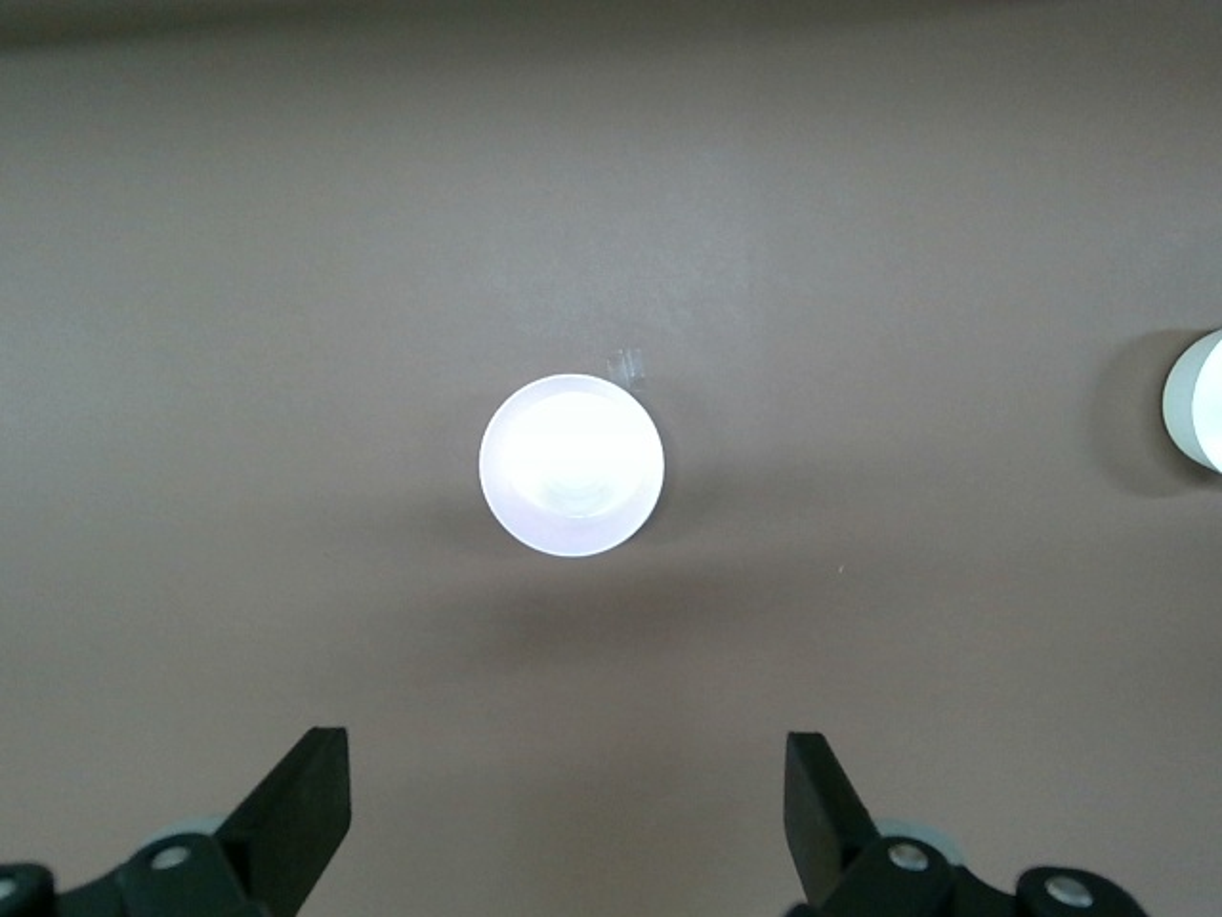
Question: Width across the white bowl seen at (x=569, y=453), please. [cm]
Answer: 12.6 centimetres

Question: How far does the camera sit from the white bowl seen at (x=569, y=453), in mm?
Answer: 522 millimetres

